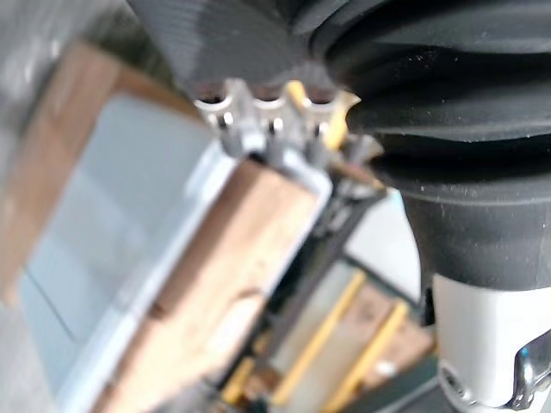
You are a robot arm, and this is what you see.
(1) Depth reading at the spot at pixel (439,286) in inches?
Solution: 3.2
(2) What's the as-the-crow-flies distance from the spot at pixel (271,35) to the spot at pixel (477,327) in inches?
Solution: 3.9
(3) how far away is the spot at pixel (477,327) from the camera in this shot
(Unit: inches)
Solution: 2.8
(4) Between the spot at pixel (297,33) and the spot at pixel (179,78), what's the distance in inches?
Solution: 1.8
